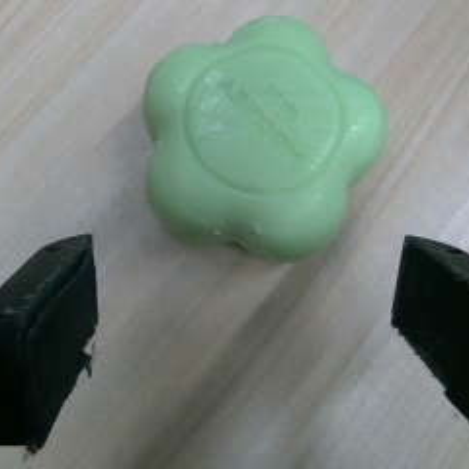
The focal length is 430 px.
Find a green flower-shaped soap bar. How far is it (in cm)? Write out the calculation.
Position in the image: (268, 124)
Endpoints: (145, 105), (374, 162)
Apparent span = sqrt((374 - 145)^2 + (162 - 105)^2) = 236 px
Physical span ≈ 6.0 cm
Depth = focal length * physical span / apparent span = 430 * 6.0 / 236 = 10.9 cm
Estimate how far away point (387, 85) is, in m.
0.14
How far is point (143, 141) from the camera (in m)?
0.14
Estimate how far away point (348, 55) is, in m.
0.15
